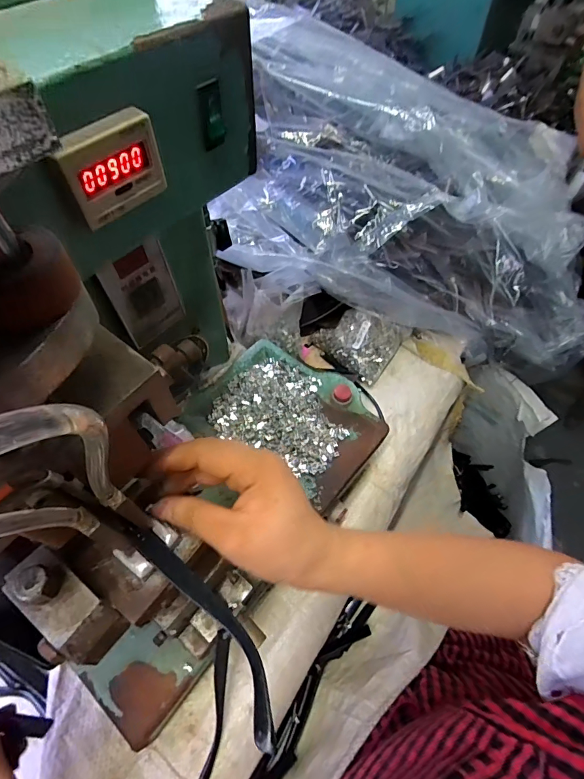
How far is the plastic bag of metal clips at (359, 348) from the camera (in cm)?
62.7
